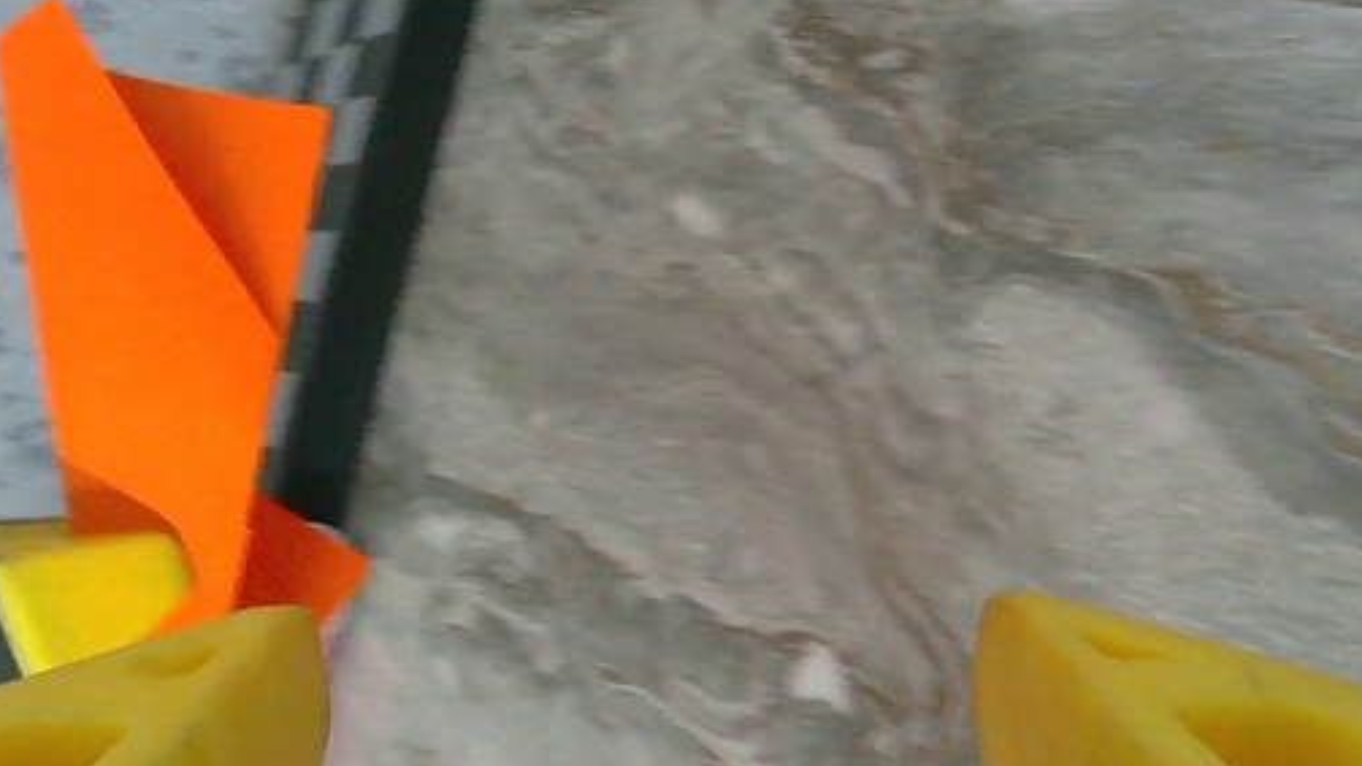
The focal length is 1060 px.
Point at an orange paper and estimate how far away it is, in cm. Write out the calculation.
Pixel: (163, 196)
Edges: (35, 321), (292, 299)
Apparent span = sqrt((292 - 35)^2 + (321 - 299)^2) = 258 px
True span ≈ 5.7 cm
Depth = focal length * true span / apparent span = 1060 * 5.7 / 258 = 23.4 cm
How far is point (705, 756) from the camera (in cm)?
34.0
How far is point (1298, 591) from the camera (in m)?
0.23
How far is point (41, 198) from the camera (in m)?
0.24
